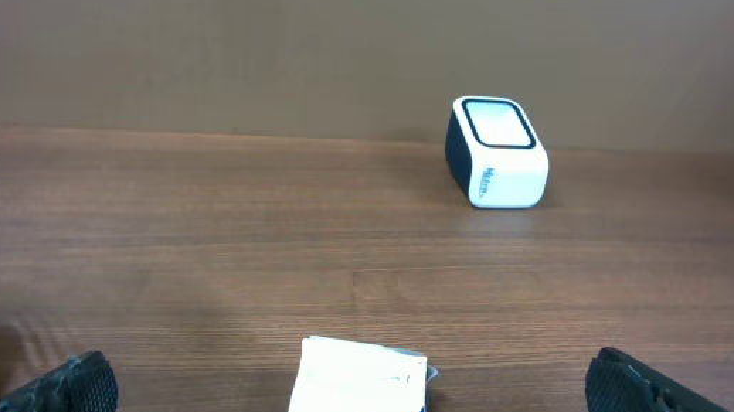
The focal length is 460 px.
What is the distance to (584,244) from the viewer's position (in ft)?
1.541

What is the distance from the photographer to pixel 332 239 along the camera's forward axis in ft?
1.400

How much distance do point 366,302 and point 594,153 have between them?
18.95 inches

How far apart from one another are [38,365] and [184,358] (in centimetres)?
8.8

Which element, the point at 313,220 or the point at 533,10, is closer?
the point at 313,220

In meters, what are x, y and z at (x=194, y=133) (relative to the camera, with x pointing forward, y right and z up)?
(0.590, -0.223, 0.093)

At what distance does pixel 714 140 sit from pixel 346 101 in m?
0.573

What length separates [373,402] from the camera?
254 millimetres

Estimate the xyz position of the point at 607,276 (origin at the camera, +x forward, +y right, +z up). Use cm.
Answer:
(42.7, 22.1, -6.5)

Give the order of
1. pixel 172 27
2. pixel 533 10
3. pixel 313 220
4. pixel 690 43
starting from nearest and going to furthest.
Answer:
pixel 313 220
pixel 172 27
pixel 533 10
pixel 690 43

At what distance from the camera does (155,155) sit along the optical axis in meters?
0.531

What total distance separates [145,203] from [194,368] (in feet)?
0.718

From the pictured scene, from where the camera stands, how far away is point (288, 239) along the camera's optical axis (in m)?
0.420

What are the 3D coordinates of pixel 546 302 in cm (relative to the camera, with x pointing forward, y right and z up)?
(38.5, 14.9, -8.0)

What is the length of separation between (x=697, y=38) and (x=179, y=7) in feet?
2.171

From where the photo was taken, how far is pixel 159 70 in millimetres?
550

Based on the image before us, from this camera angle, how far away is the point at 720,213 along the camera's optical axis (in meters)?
0.563

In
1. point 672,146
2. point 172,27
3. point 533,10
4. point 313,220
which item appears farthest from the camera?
point 672,146

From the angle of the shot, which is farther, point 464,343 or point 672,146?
point 672,146

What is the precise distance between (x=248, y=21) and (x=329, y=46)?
3.87 inches

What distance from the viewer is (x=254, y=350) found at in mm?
308

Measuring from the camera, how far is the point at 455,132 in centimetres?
53.5

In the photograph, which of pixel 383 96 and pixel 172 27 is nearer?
pixel 172 27
